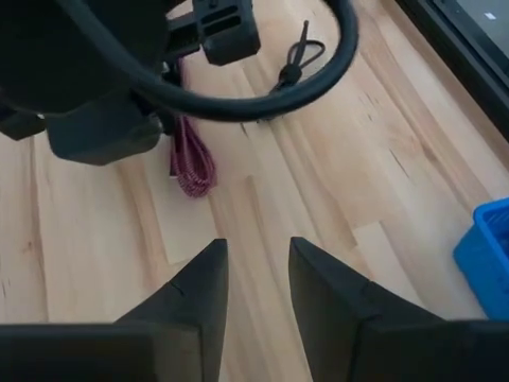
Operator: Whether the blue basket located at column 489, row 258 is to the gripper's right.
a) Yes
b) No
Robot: a
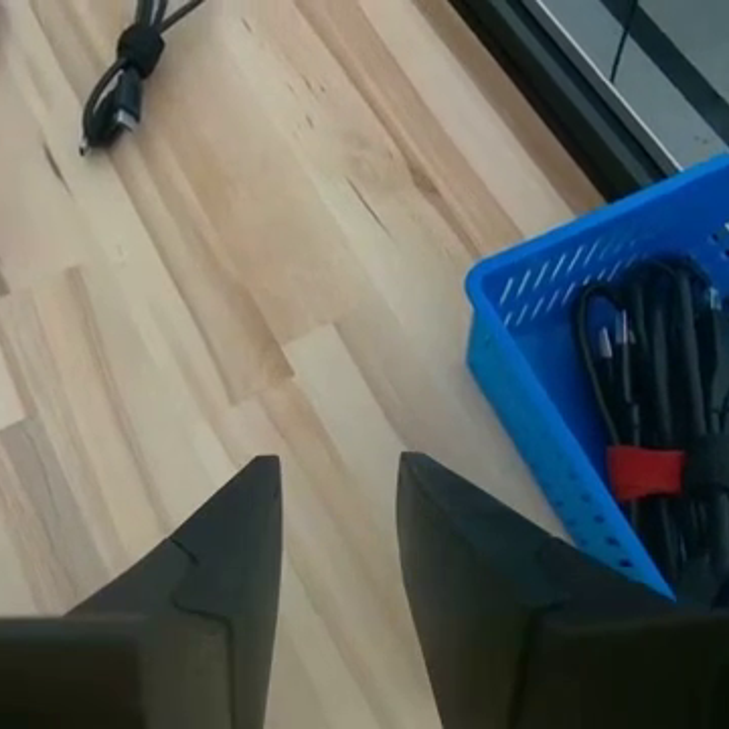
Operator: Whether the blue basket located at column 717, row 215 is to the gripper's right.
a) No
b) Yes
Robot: b
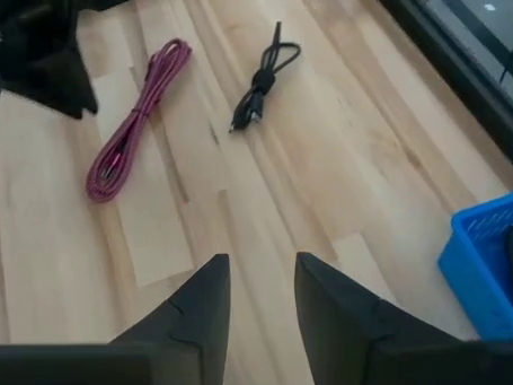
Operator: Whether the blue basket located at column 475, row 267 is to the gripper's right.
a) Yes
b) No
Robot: a
